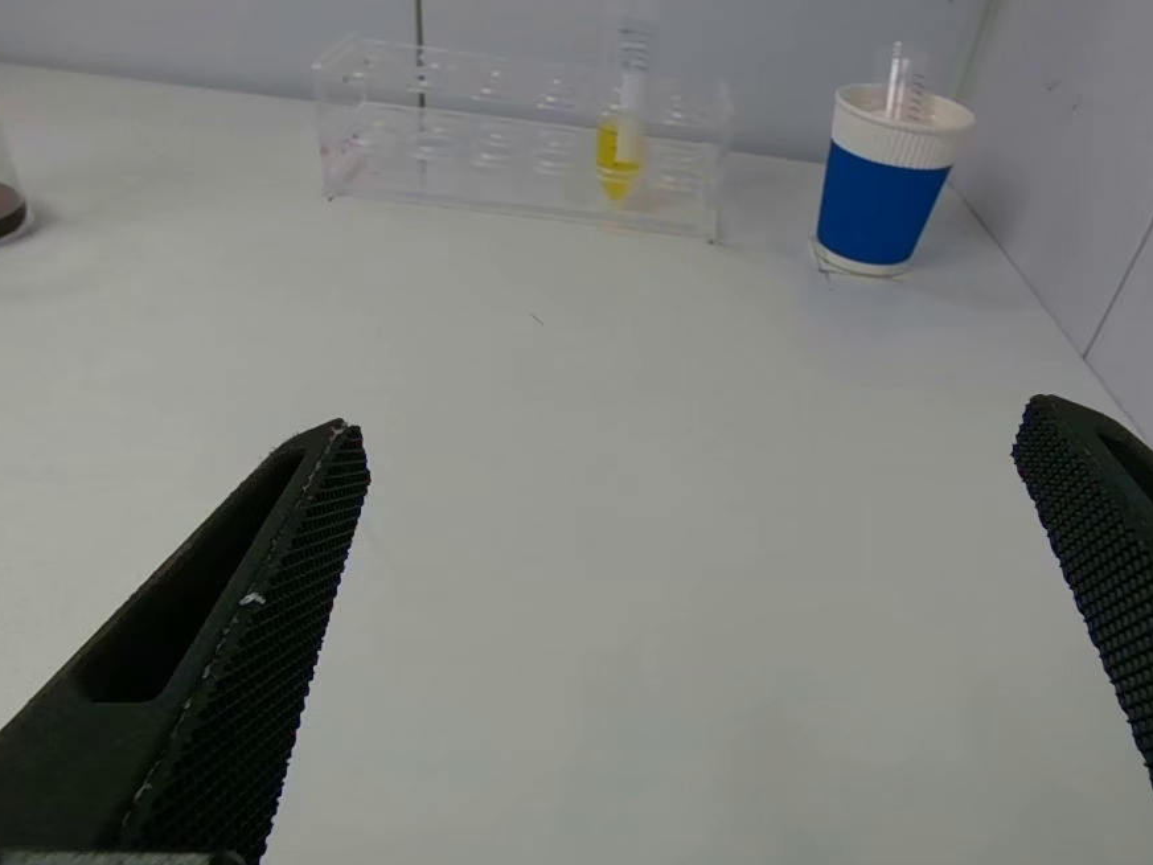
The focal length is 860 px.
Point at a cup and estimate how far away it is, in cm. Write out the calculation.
Pixel: (890, 155)
Edge pixels: (872, 274), (902, 119)
Size in the image = √((902 - 872)² + (274 - 119)²) = 158 px
Real size ≈ 8.8 cm
Distance = focal length × real size / size in the image = 860 × 8.8 / 158 = 47.9 cm
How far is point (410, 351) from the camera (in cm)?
39.2
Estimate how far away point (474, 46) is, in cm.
63.1
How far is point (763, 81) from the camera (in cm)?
64.5
